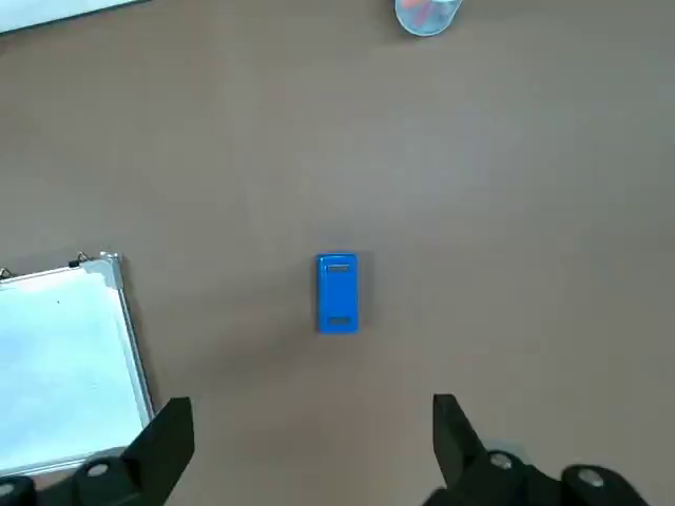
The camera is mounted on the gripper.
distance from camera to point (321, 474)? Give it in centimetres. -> 60.9cm
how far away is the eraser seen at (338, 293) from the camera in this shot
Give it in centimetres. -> 54.9cm
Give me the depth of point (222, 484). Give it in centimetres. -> 61.4cm
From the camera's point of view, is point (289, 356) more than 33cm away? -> yes
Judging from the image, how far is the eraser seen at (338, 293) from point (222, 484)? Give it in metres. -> 0.350m
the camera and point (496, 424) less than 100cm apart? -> yes
